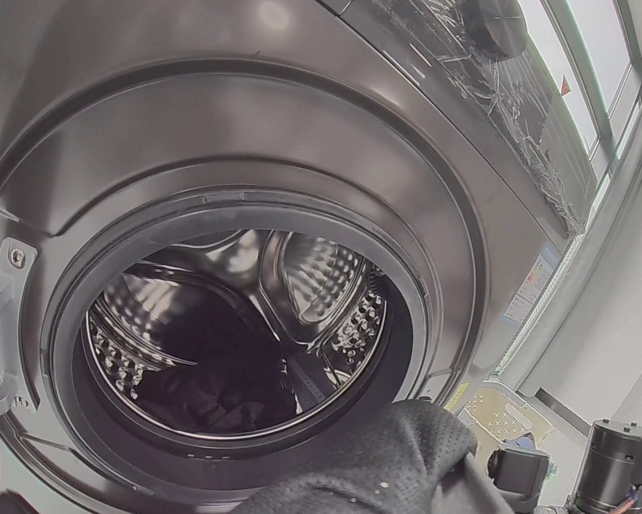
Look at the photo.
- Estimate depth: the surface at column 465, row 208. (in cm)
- I'd say 21.5cm.
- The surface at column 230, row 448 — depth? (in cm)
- Maybe 32.4cm.
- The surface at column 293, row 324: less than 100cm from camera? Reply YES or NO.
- YES
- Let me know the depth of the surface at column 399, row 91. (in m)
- 0.159m, roughly.
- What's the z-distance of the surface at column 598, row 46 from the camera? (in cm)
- Roughly 102.6cm.
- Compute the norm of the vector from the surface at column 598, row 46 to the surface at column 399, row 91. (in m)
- Best guess: 2.158m.
